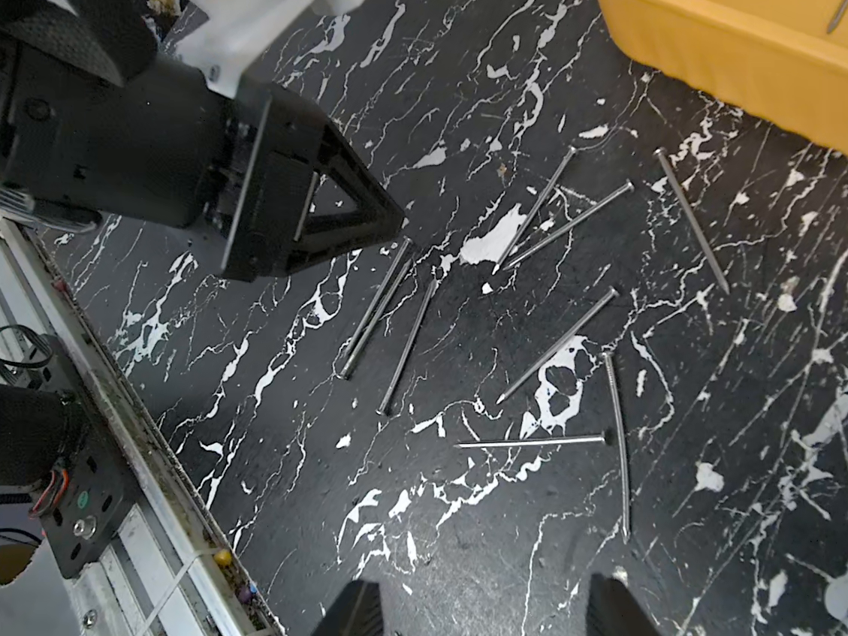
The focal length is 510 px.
delta to the storage box near (x=839, y=125) (gripper frame)	Right 133 millimetres, up 62 millimetres, forward 140 millimetres.
